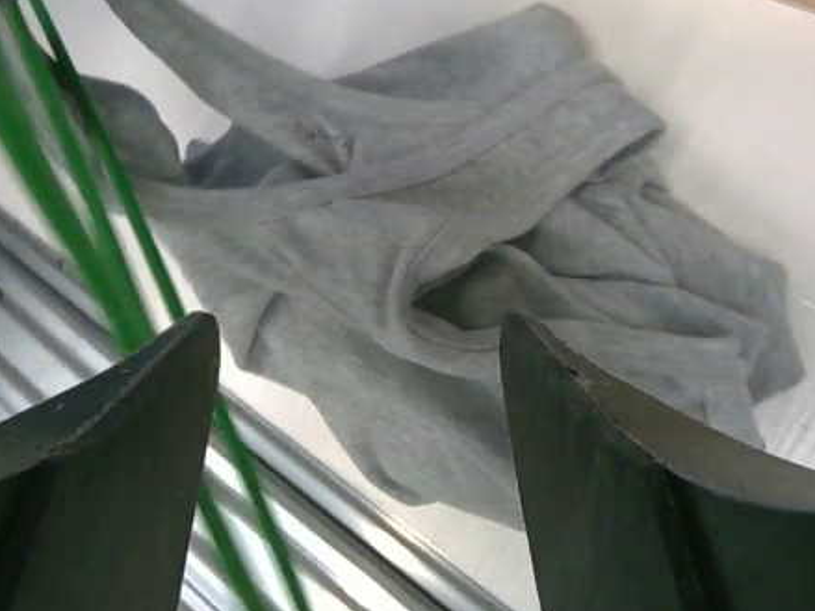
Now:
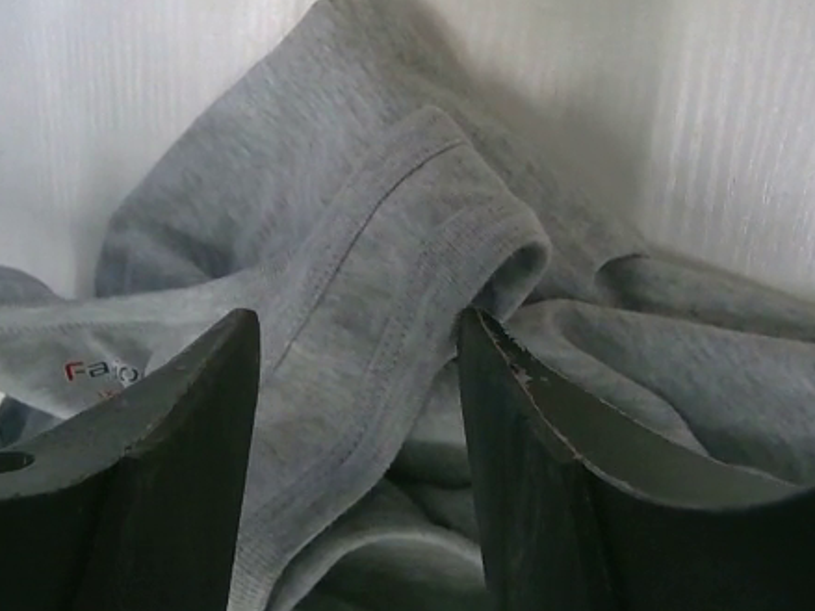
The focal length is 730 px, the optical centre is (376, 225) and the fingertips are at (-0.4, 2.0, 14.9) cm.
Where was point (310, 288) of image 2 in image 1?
[523, 118]
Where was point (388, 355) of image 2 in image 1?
[555, 166]
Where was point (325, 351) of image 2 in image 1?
[518, 153]
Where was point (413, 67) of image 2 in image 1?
[579, 52]
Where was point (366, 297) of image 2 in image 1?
[552, 133]
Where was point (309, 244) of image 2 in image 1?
[524, 97]
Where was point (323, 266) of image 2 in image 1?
[536, 108]
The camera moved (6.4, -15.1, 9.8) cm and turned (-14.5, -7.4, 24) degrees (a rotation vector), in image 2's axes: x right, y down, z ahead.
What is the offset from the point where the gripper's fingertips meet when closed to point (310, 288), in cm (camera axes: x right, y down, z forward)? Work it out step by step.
Same point in image 1: (523, 118)
Lens distortion: small
Without the rotation = (523, 118) rotated by (14.5, 7.4, -24) degrees = (534, -164)
Parallax in y = -164 - 288 = -452 px
Pixels from centre = -164 - 225 = -389 px
Depth = (focal length * move down - pixels from centre * move ahead) / parallax = (730 * (-15.1) - (-389) * 9.8) / (-452) = (-11023 - (-3812.2)) / (-452) = -7210.8 / (-452) = 16.0 cm
Right of the camera = (x - centre x) * depth / focal length = (310 - 376) * 16.0 / 730 = -1.4 cm
Down from the camera = (y - centre y) * depth / focal length = (288 - 225) * 16.0 / 730 = 1.4 cm
Offset = (right, down, depth) - fingertips = (-1.4, 1.4, 16.0) - (-0.4, 2.0, 14.9) = (-1.0, -0.6, 1.1) cm
Would closing now pinch that exact spot? maybe
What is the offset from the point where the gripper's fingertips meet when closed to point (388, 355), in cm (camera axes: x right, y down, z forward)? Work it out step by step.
Same point in image 1: (555, 166)
Lens distortion: small
Without the rotation = (555, 166) rotated by (14.5, 7.4, -24) degrees = (587, -128)
Parallax in y = -128 - 355 = -483 px
Pixels from centre = -128 - 225 = -353 px
Depth = (focal length * move down - pixels from centre * move ahead) / parallax = (730 * (-15.1) - (-353) * 9.8) / (-483) = (-11023 - (-3459.4)) / (-483) = -7563.6 / (-483) = 15.7 cm
Right of the camera = (x - centre x) * depth / focal length = (388 - 376) * 15.7 / 730 = 0.3 cm
Down from the camera = (y - centre y) * depth / focal length = (355 - 225) * 15.7 / 730 = 2.8 cm
Offset = (right, down, depth) - fingertips = (0.3, 2.8, 15.7) - (-0.4, 2.0, 14.9) = (0.7, 0.8, 0.8) cm
Would closing now pinch that exact spot? maybe
